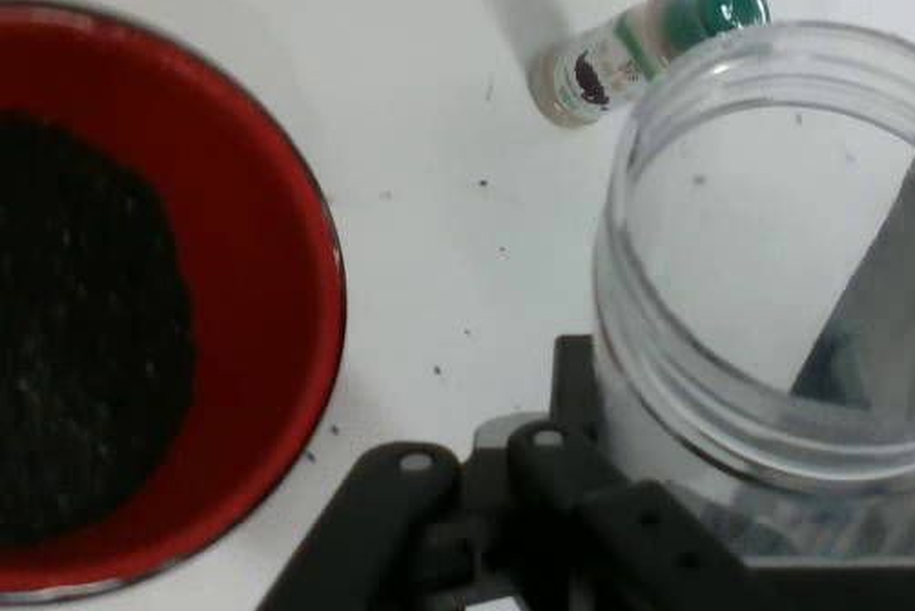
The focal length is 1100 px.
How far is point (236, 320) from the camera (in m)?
0.341
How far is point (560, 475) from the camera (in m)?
0.134
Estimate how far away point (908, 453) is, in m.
0.145
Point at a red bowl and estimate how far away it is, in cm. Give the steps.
Position in the image: (301, 372)
Edge pixels: (173, 42), (173, 562)
Size in pixels = 562 − 42 = 520 px
Actual size ≈ 14.1 cm
Distance = focal length × actual size / size in pixels = 1100 × 14.1 / 520 = 29.8 cm
